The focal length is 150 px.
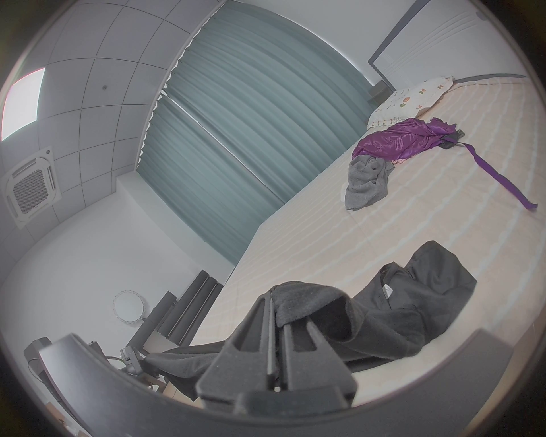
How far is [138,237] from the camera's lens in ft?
6.599

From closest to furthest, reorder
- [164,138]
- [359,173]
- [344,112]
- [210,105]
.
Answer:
[359,173]
[344,112]
[210,105]
[164,138]

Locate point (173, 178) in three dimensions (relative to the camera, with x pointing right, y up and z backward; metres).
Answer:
(-1.647, 0.672, -2.108)

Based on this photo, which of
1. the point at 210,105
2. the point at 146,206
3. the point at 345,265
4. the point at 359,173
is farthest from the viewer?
the point at 146,206

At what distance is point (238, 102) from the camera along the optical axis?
140.3 cm

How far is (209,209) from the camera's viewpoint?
222.0cm

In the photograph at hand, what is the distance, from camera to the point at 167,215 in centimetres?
230.5

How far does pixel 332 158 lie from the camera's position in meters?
1.496

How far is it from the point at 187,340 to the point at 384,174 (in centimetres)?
259.9

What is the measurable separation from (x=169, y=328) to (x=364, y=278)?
2348mm

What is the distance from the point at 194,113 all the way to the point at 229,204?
137.0 centimetres

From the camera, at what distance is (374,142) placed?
448 millimetres

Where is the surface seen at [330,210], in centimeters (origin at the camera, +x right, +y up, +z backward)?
(25.1, 3.6, -61.2)

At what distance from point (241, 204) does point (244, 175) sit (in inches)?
16.34

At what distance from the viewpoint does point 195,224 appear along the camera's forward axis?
8.029 feet

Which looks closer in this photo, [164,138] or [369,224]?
[369,224]

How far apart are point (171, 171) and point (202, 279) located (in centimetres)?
184.7

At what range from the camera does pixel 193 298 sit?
193.1 cm

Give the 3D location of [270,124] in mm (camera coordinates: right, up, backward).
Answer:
(-28, 1050, -1465)

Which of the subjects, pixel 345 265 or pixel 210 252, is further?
pixel 210 252

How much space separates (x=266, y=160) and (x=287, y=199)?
1.815ft

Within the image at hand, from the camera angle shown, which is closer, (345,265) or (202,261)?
(345,265)

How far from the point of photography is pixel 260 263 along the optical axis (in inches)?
31.70
